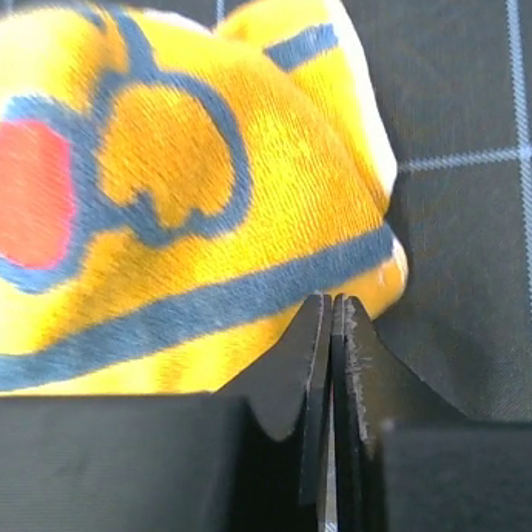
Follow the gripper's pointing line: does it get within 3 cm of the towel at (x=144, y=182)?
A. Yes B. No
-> B
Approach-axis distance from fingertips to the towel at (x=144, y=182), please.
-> 1.2 cm
